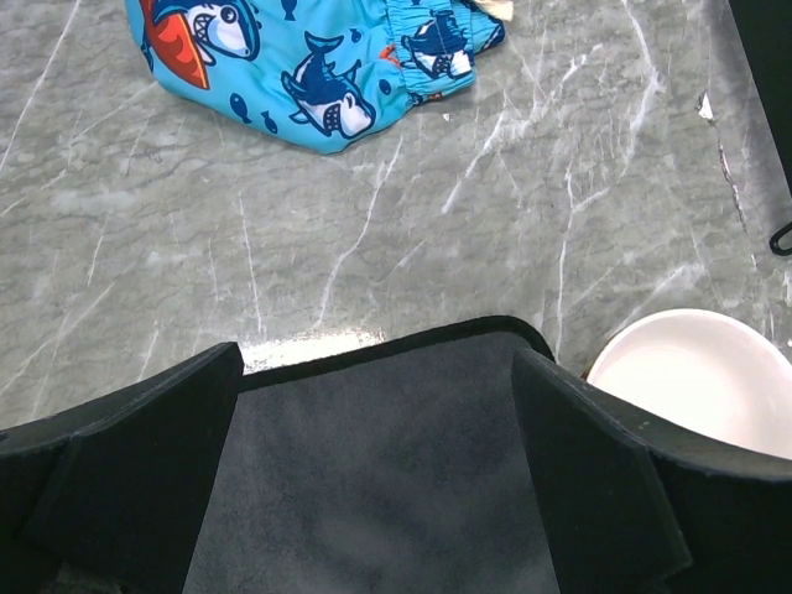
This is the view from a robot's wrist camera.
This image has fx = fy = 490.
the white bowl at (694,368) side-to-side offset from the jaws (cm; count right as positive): 16.8
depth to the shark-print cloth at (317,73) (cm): 29.4
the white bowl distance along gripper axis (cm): 5.8
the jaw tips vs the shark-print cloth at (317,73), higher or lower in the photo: lower
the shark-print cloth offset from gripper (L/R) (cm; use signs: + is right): -4.4
